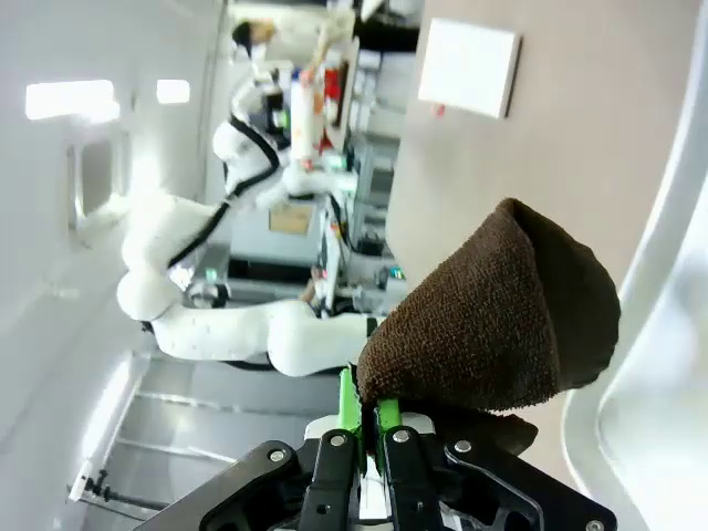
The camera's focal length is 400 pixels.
How far does the camera sit from point (590, 438)?
(1) 44.5 cm
(2) 24.2 cm
(2)
How far does the camera sit from point (694, 323)?
(1) 18.1 cm
(2) 12.7 cm
(1)
How far does the camera sit from point (9, 361)?
(1) 98.7 cm
(2) 159.6 cm
(2)
How far does the camera sit from point (563, 331)?
(1) 7.3 cm
(2) 12.9 cm
(2)
How far does the camera sit from point (596, 498)?
(1) 20.6 cm
(2) 12.1 cm
(3) 34.9 cm
(1)
How far does the camera sit from point (142, 248)?
(1) 17.1 cm
(2) 8.2 cm
(3) 35.9 cm
(4) 75.1 cm
(4)
How far from the camera would you say point (574, 314) is?
(1) 5.9 cm
(2) 12.8 cm
(2)
